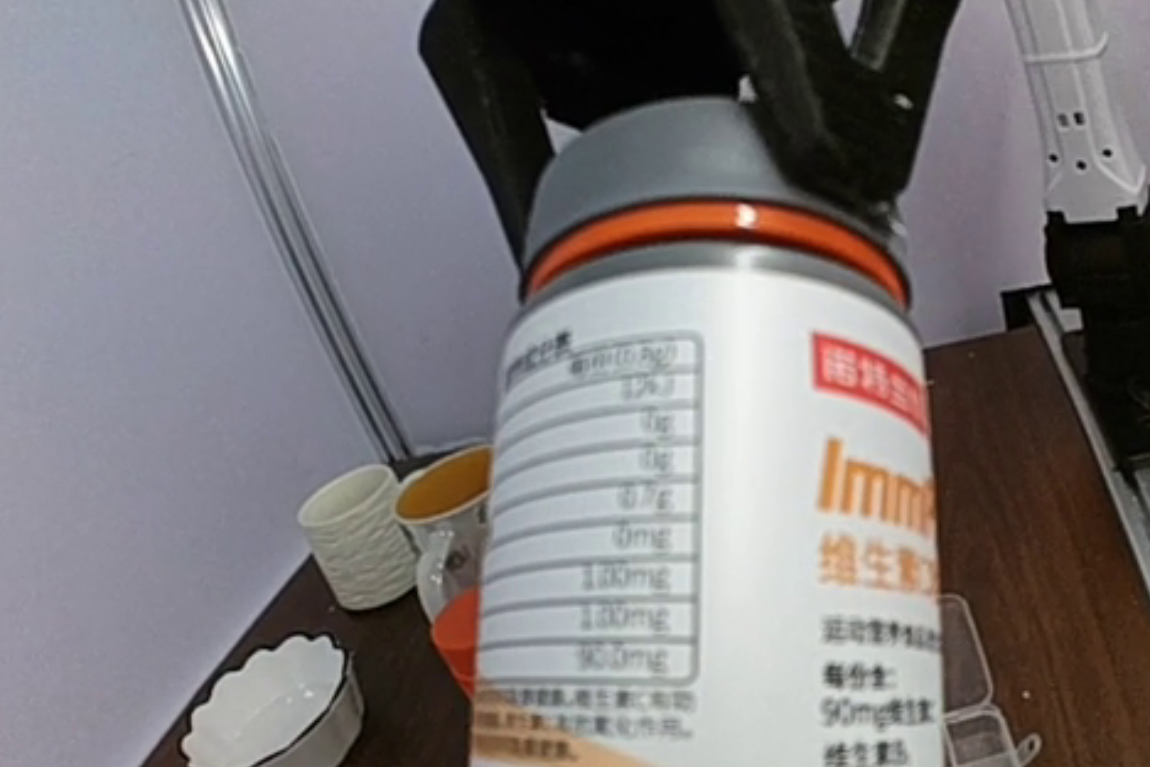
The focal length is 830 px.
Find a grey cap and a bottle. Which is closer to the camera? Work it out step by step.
Grey cap: at (679, 151), depth ≈ 8.7 cm
Bottle: at (706, 765), depth ≈ 6.2 cm
Depths: 6.2 < 8.7
Answer: bottle
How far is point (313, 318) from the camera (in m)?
0.881
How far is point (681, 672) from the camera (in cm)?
6.6
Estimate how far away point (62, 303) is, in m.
0.568
